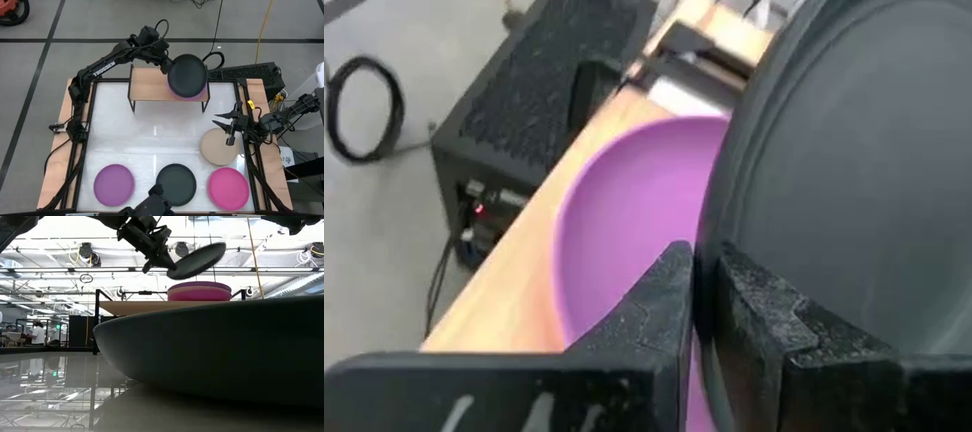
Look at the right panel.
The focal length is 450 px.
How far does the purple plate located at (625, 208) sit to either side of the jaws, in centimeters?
2.7 cm to the left
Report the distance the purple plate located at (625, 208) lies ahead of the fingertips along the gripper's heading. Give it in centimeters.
12.4 cm
